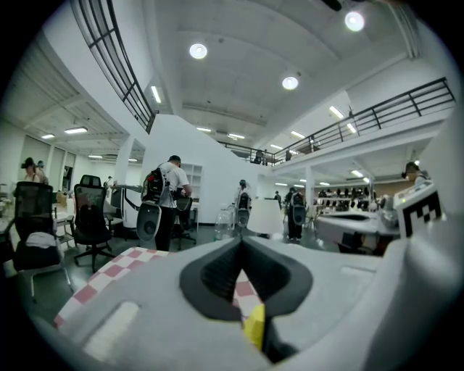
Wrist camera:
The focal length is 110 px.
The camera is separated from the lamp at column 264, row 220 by 0.52 m.
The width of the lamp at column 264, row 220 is 0.16 m.
